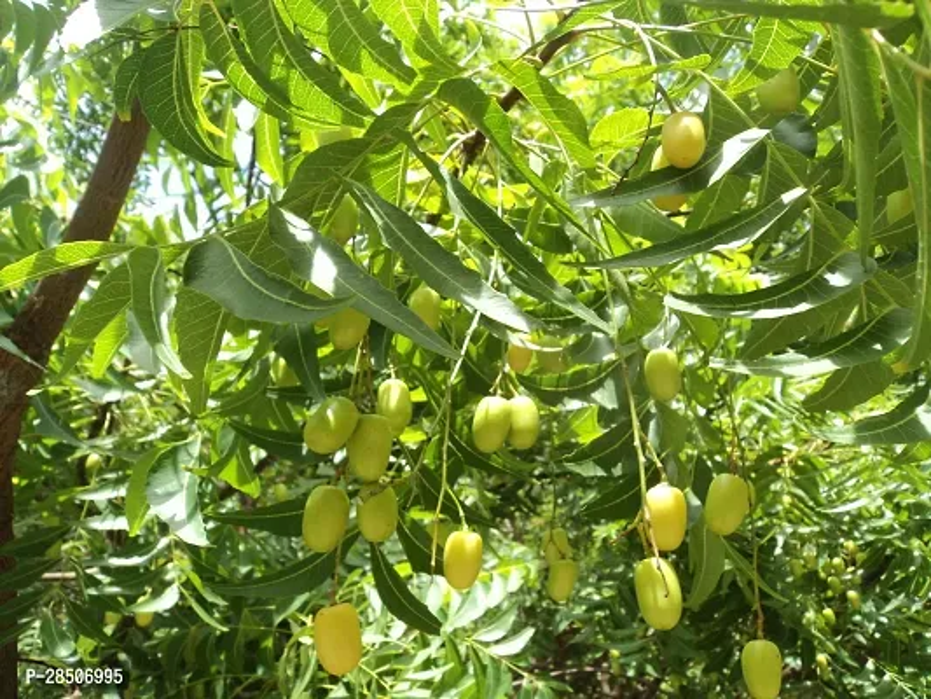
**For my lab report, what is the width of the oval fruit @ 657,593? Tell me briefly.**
1.1 centimeters wide.

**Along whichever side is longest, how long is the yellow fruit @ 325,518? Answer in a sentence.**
I'd guess 1.7 centimeters.

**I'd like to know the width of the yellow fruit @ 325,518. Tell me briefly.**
Approximately 1.1 centimeters.

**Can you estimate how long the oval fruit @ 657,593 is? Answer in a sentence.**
I'd say 1.8 centimeters.

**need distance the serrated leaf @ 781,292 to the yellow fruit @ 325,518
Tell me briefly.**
12.6 centimeters or so.

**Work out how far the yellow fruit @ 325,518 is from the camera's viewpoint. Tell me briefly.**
39.7 centimeters from the camera.

